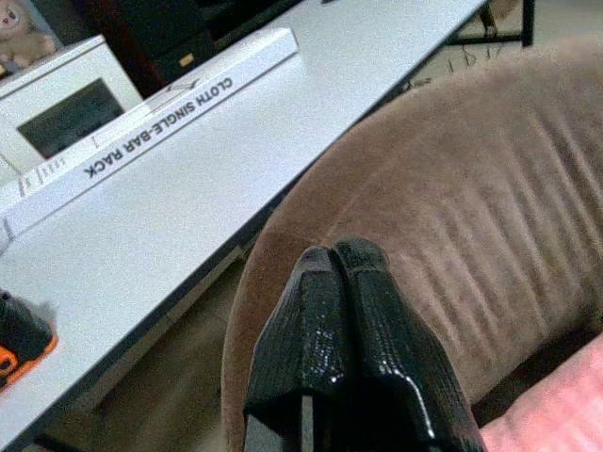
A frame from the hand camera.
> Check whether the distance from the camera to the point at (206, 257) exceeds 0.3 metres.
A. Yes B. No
A.
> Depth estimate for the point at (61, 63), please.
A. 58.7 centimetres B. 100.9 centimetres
B.
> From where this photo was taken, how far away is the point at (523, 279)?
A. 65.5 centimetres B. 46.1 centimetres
B.
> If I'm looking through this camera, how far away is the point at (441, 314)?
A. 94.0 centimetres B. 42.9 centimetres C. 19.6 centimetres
B.
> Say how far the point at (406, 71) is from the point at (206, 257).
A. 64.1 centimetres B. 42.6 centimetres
B.
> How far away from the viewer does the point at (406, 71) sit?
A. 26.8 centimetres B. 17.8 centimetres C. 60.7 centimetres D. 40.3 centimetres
C.
